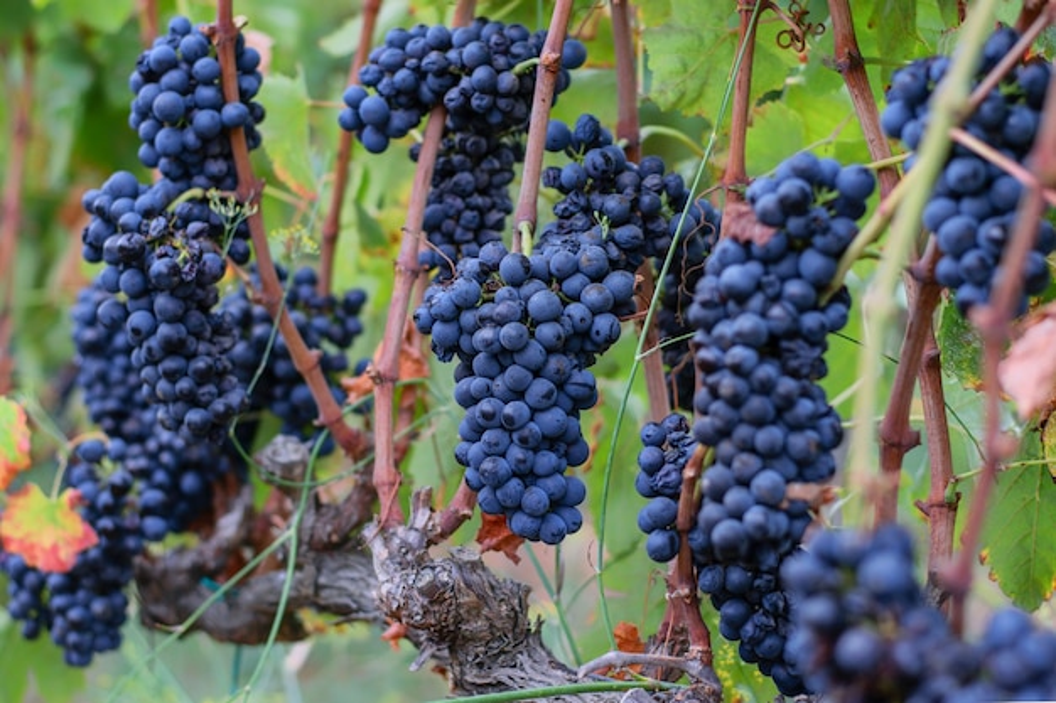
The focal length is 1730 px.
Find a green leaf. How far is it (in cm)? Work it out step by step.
Pixel: (289, 132)
Edges: (279, 76), (301, 196)
Span in pixels = sqrt((301 - 279)^2 + (196 - 76)^2) = 122 px
Physical span: about 7.1 cm
Depth = focal length * physical span / span in pixels = 1730 * 7.1 / 122 = 100.7 cm
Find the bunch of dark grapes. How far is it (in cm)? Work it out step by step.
Pixel: (770, 391)
Edges: (744, 654), (800, 154)
Span in pixels = sqrt((800 - 744)^2 + (654 - 154)^2) = 503 px
Physical span: about 17.9 cm
Depth = focal length * physical span / span in pixels = 1730 * 17.9 / 503 = 61.6 cm
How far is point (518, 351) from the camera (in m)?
0.689
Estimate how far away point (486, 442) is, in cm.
69.4
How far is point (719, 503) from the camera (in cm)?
61.6
